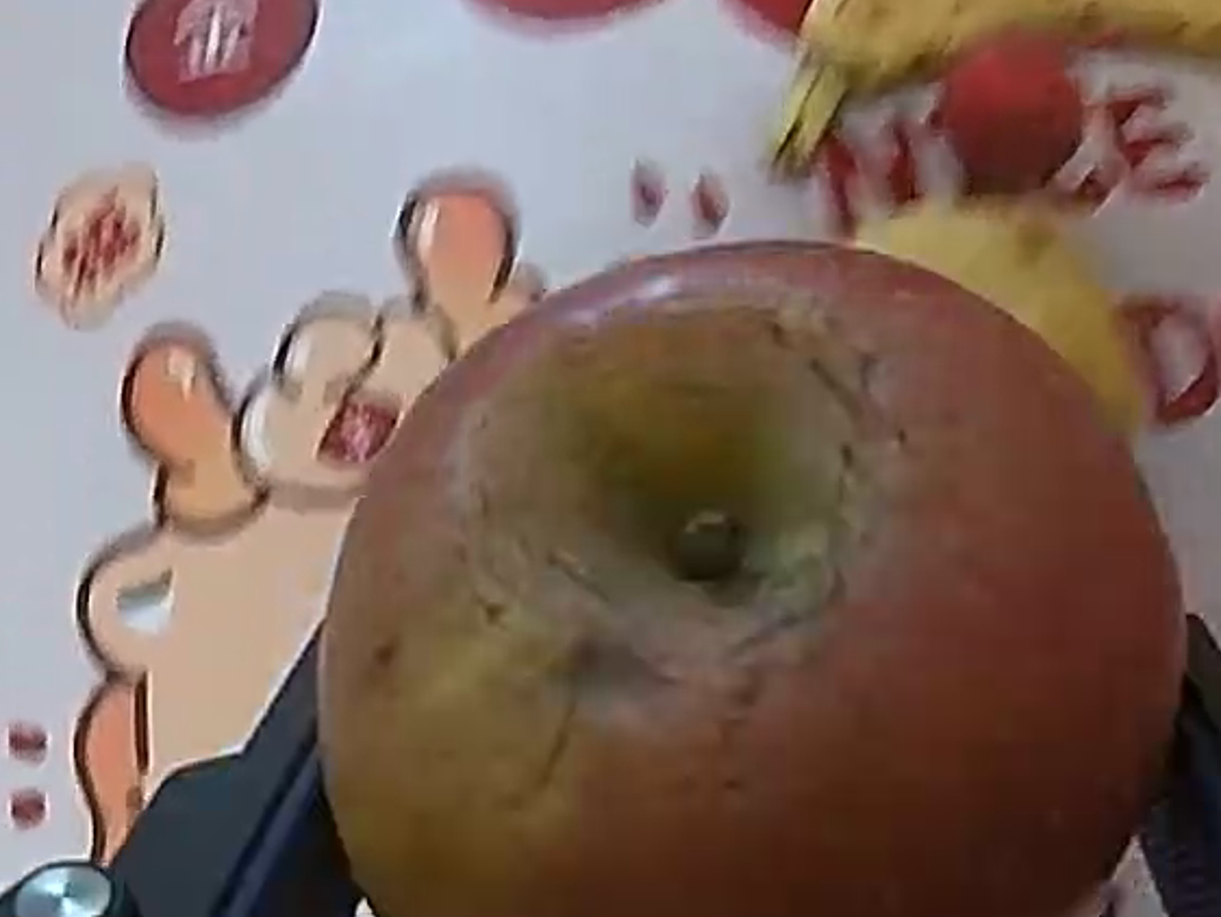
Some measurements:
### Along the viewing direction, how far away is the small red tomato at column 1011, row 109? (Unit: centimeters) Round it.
About 29 cm

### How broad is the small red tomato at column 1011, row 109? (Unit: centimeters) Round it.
About 3 cm

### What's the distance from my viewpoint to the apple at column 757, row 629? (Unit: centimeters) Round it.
About 8 cm

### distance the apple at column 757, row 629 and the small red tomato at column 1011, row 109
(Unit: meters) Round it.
About 0.23 m

